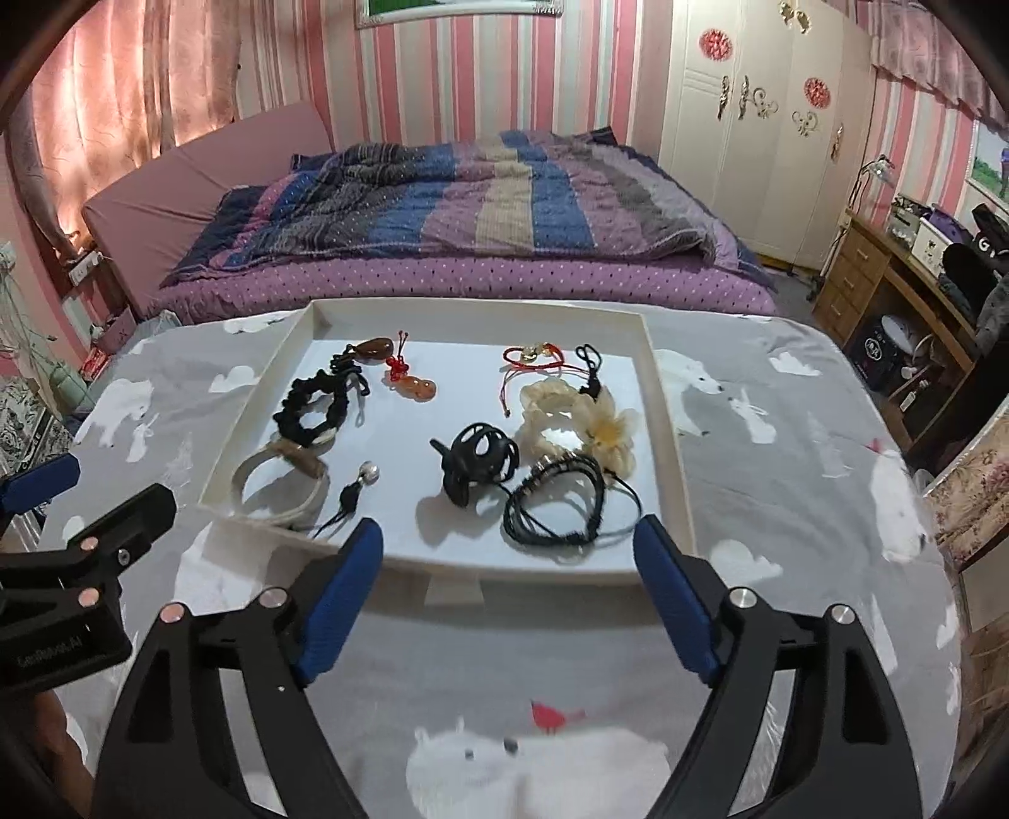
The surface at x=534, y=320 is 18mm above the work surface.
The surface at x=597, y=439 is 20mm above the work surface.
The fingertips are 111mm off the work surface.
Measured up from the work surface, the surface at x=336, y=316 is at 16mm.
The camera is 235mm above the work surface.
